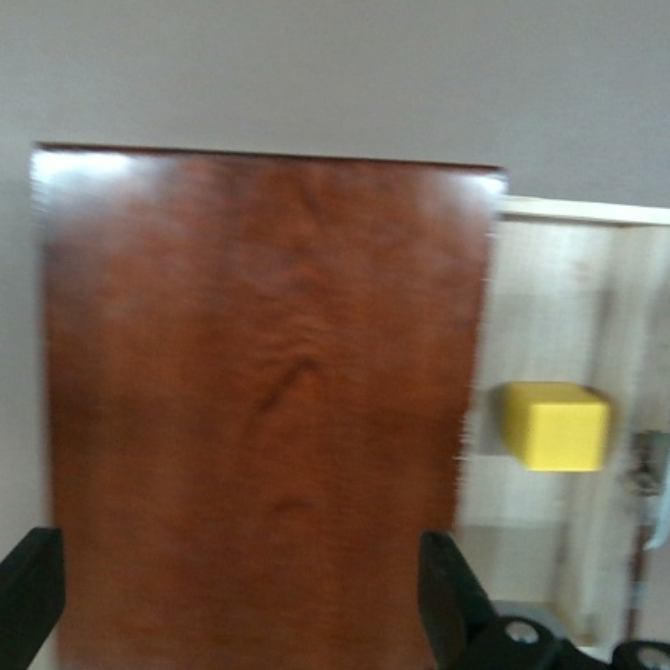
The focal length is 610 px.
Input: Looking at the image, does the small bright yellow cube sit to the right of the end effector?
Output: Yes
Input: How far to go forward till I'm level with the small bright yellow cube? [millimetres] Use a full sentence.
Output: Measured along the approach axis, the fingertips are short of the small bright yellow cube by 238 millimetres.
